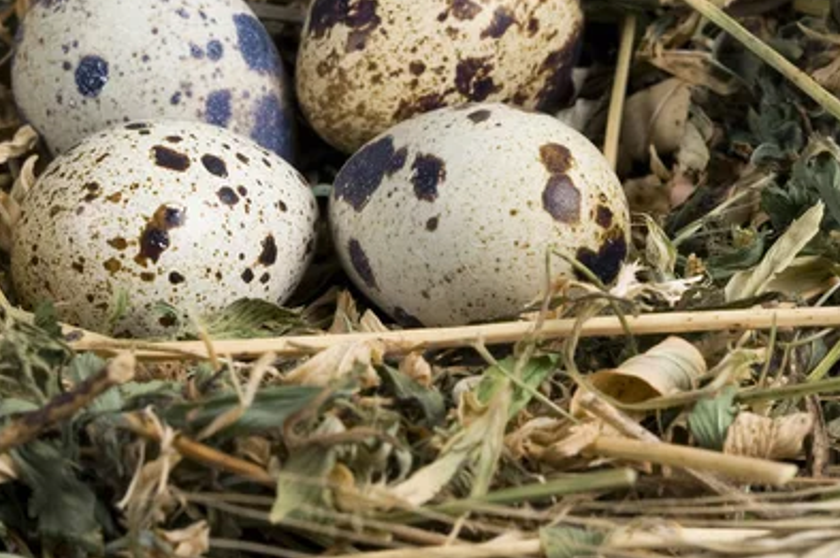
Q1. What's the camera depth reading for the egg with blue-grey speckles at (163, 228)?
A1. 9.9 inches

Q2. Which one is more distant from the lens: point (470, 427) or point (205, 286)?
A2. point (205, 286)

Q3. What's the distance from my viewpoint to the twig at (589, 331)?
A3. 9.3 inches

